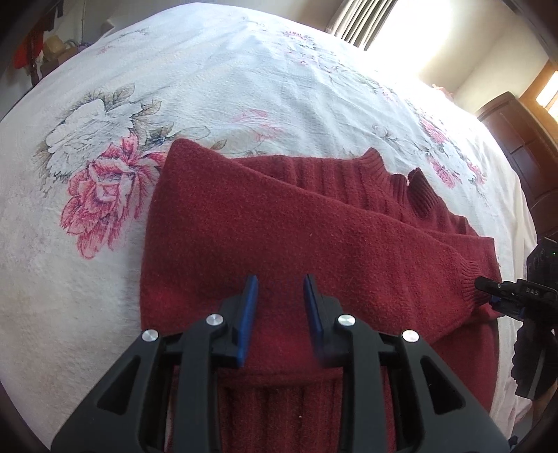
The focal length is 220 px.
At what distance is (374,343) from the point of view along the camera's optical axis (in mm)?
62

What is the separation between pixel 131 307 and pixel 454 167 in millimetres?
666

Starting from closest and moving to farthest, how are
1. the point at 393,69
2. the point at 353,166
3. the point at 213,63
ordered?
1. the point at 353,166
2. the point at 213,63
3. the point at 393,69

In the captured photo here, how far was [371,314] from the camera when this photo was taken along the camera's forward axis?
5.33 inches

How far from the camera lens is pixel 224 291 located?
122 mm

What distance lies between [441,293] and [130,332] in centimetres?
27.4

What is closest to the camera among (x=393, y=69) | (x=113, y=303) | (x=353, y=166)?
(x=113, y=303)

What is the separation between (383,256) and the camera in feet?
0.538

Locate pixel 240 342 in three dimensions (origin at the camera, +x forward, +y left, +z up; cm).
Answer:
(6.9, 1.4, -4.2)

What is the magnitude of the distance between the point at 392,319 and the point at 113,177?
257mm

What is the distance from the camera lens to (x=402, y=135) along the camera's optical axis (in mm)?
387

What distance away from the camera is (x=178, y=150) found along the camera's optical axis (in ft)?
0.470

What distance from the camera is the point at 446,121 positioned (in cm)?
62.3

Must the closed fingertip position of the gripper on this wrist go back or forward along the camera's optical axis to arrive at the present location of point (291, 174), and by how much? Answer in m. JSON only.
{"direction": "forward", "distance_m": 0.062}

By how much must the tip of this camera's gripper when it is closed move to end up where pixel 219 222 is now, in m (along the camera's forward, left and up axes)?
(0.004, 0.039, 0.039)

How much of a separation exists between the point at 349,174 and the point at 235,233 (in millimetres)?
148

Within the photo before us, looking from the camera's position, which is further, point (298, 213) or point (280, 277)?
point (298, 213)

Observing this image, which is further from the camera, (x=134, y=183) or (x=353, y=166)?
(x=353, y=166)

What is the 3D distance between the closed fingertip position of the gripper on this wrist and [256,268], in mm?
18

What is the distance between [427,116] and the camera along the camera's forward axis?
1.785 feet

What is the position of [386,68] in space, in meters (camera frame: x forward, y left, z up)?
(0.707, -0.504, 0.761)

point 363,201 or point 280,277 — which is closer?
point 280,277

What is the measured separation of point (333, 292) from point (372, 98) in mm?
526

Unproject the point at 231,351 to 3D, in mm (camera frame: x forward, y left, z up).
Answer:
(65, 17, -43)

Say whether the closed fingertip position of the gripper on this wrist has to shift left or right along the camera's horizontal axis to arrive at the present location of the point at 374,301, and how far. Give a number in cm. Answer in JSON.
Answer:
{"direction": "right", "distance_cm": 6.9}

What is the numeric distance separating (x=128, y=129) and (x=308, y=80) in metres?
0.364

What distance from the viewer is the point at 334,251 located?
0.508 ft
